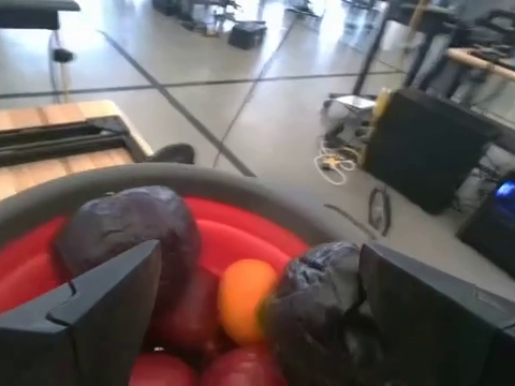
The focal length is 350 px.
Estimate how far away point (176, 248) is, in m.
0.140
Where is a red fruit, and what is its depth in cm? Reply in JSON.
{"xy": [245, 368], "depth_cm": 14.1}
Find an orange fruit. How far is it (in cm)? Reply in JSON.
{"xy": [250, 277], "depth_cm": 16.3}
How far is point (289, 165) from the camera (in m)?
2.331
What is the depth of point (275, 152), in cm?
243.7
